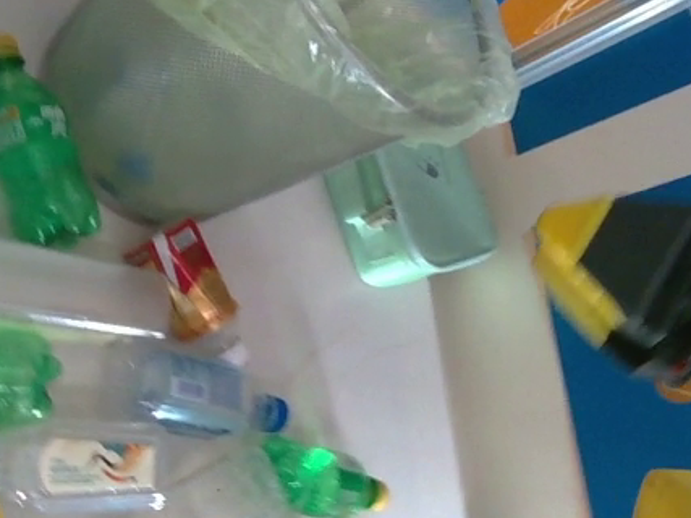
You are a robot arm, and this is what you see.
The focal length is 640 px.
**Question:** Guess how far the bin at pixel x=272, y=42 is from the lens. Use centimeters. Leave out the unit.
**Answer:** 34.5

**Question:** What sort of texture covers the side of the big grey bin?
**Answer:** It has a fine mesh texture with lots of tiny holes.

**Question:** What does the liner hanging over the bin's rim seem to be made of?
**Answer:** Thin, see-through plastic

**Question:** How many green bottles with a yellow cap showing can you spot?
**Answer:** Two

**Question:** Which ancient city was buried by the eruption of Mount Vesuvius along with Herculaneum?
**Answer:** Pompeii was buried by the eruption in AD 79.

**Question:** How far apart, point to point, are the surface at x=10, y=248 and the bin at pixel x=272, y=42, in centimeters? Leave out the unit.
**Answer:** 21.8

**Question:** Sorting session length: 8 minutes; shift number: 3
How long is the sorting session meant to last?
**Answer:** 8 minutes

